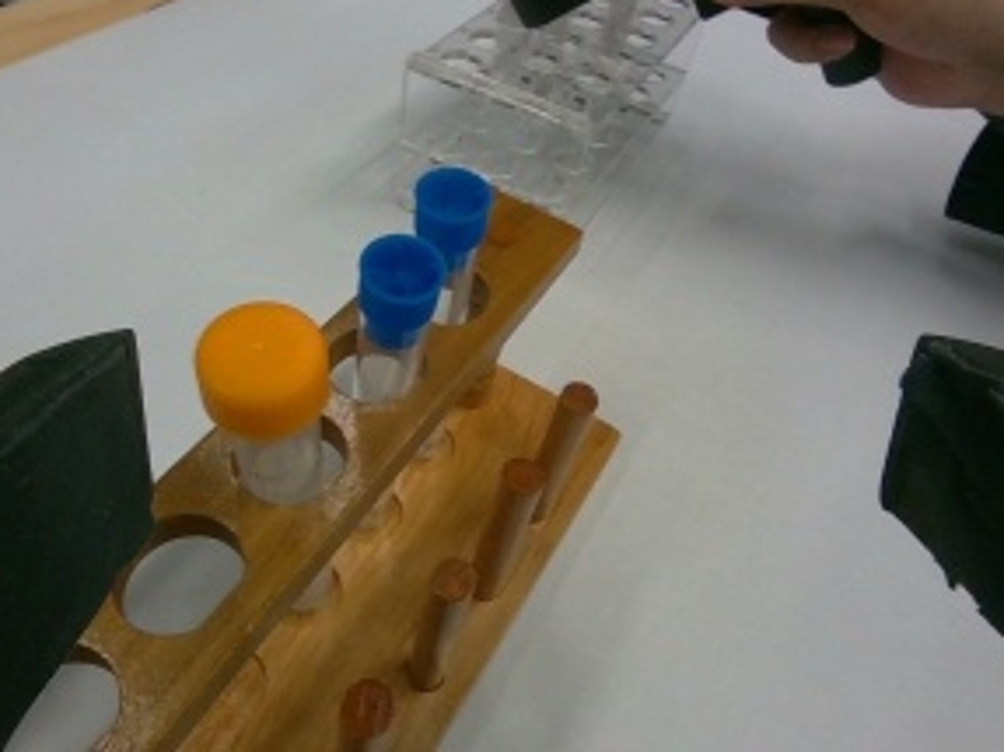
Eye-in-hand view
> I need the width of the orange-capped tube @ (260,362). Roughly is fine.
About 2 centimeters
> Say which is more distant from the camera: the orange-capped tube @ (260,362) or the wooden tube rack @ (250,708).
The wooden tube rack
